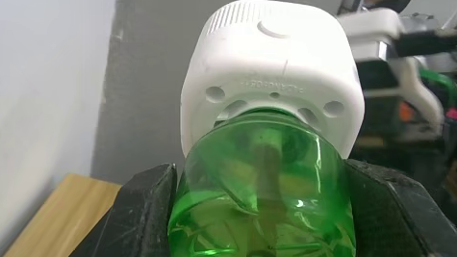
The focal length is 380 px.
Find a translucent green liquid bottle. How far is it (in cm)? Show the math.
Location: (262, 218)
Opposite edges: (174, 205), (350, 205)
Span in pixels = 350 − 174 = 176 px
True span ≈ 4.0 cm
Depth = focal length × true span / span in pixels = 380 × 4.0 / 176 = 8.6 cm
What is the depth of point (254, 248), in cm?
8.6
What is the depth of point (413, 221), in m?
0.065
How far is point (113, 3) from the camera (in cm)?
62.5
